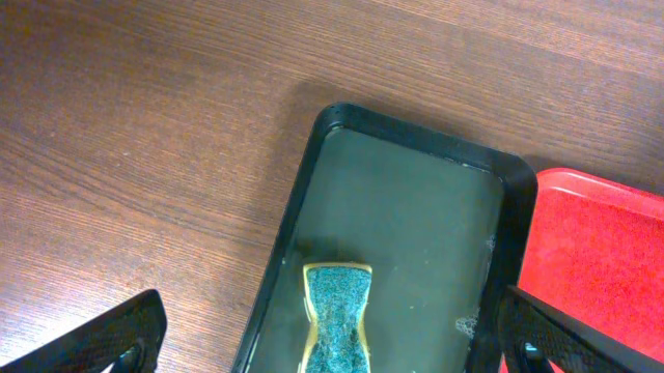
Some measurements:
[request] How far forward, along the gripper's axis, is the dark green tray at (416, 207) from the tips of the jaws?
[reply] Looks like 0.194m.
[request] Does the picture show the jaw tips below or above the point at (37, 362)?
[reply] In the picture, the jaw tips are above the point at (37, 362).
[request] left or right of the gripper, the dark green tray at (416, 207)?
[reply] The answer is right.
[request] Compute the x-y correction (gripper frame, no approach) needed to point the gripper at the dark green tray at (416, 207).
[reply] It's 0.075m right and 0.078m down in the gripper's frame.
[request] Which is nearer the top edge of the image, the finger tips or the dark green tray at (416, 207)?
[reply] The dark green tray at (416, 207) is closer to the top edge than the finger tips.
